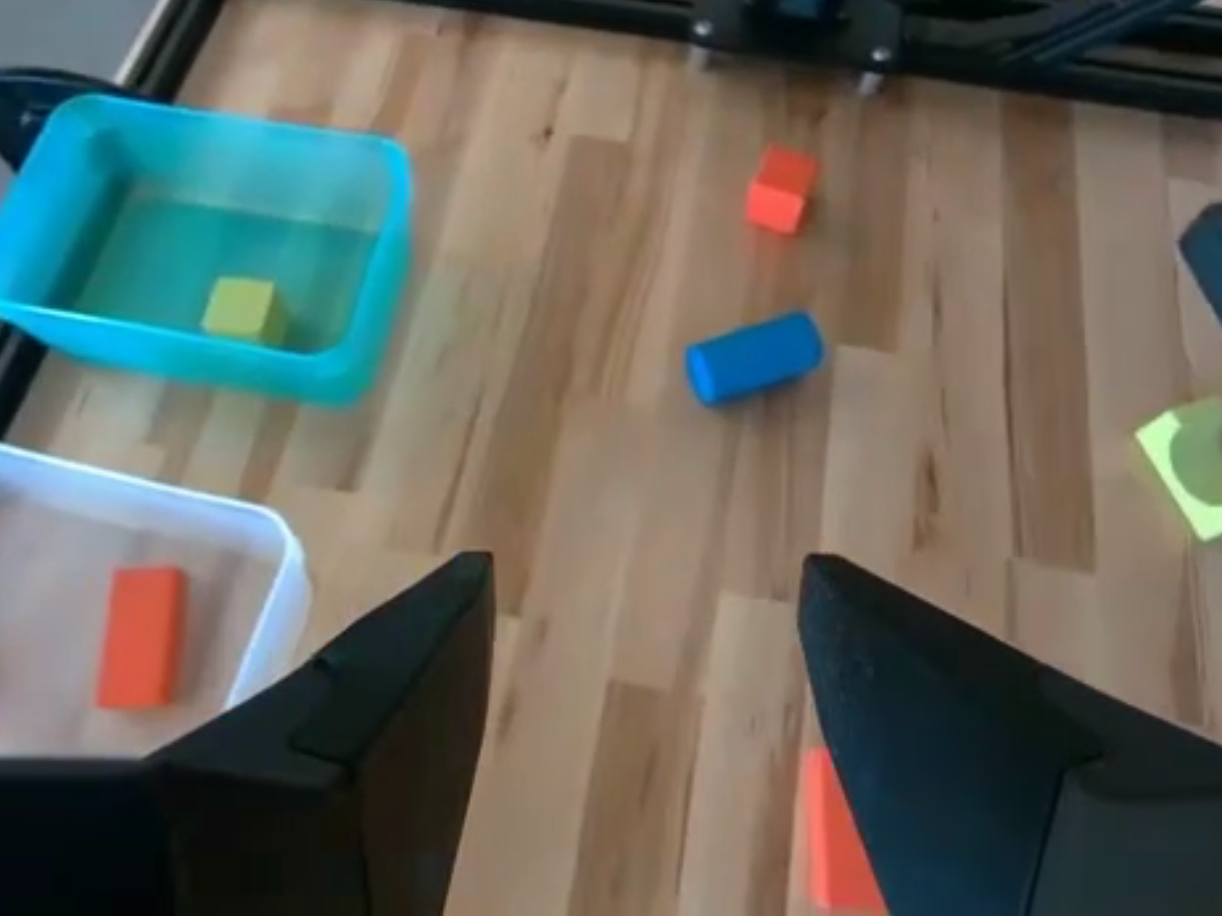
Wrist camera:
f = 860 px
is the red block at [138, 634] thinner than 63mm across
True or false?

true

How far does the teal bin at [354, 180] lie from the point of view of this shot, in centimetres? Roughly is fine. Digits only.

44

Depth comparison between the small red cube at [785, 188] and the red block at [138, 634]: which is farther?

small red cube

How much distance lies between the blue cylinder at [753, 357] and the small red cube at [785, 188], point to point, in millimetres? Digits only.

104

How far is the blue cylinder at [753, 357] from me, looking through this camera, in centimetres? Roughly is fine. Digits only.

42

